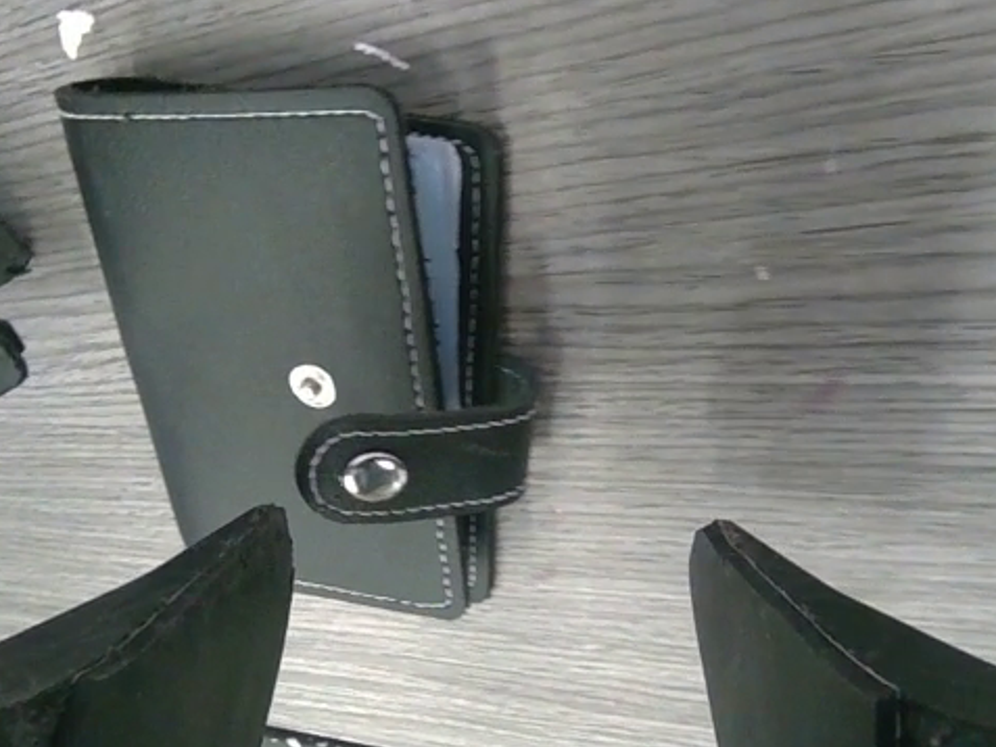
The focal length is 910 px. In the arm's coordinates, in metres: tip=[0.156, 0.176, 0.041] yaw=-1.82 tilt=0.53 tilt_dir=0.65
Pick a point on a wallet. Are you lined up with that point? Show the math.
Wallet: at (291, 205)
Spot straight below the gripper: (514, 502)
Gap right in the image: about -0.040 m
Gap up in the image: about 0.047 m
Image right, in the arm's axes = (cos(yaw), sin(yaw)) = (cos(-1.82), sin(-1.82)) = (-0.247, -0.969)
Image up, in the arm's axes = (-sin(yaw), cos(yaw)) = (0.969, -0.247)
Move = gap right * image right + gap up * image up = -0.040 * (-0.247, -0.969) + 0.047 * (0.969, -0.247) = (0.055, 0.027) m
New position = tip + move = (0.156, 0.176) + (0.055, 0.027) = (0.211, 0.203) m
Distance to move = sqrt(0.055^2 + 0.027^2) = 0.061 m
Lined up (within 0.02 m)? 0.061 >= 0.02, so no
